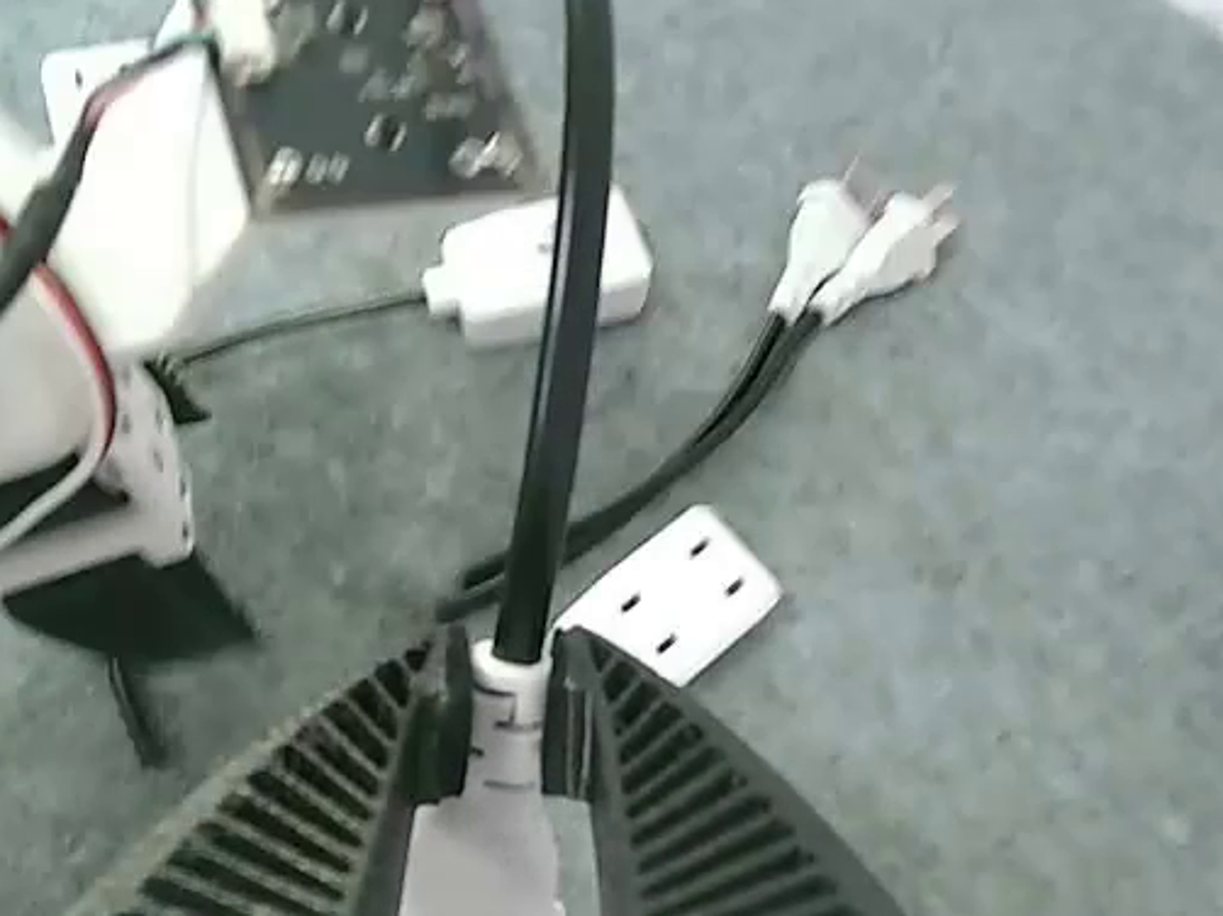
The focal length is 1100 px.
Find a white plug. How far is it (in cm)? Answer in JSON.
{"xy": [895, 252], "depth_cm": 30.5}
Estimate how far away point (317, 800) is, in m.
0.097
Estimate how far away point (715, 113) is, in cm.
32.9
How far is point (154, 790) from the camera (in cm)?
23.8
